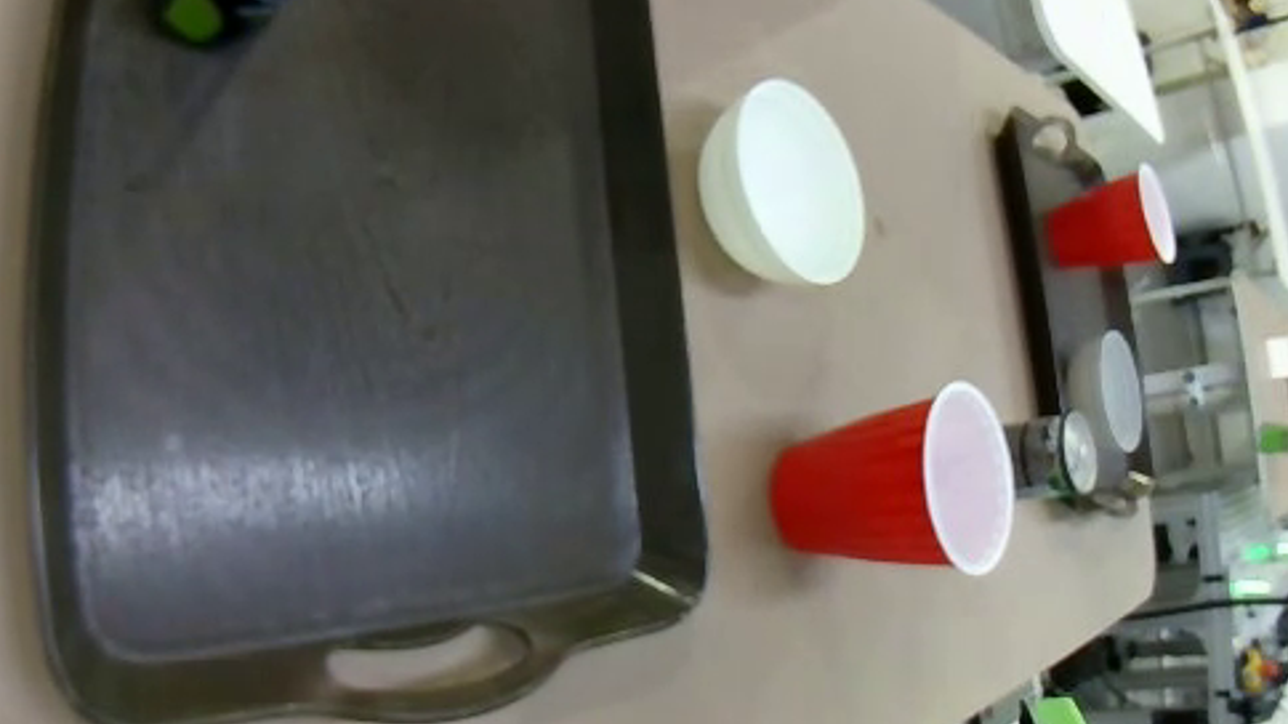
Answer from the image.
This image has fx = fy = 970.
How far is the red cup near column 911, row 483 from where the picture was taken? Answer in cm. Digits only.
45.1
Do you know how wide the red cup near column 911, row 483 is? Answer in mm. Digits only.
77
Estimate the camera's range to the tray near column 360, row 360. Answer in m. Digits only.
0.338
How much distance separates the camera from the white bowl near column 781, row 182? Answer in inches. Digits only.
19.3
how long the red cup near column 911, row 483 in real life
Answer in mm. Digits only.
129
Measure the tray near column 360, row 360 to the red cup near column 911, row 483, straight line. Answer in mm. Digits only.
256
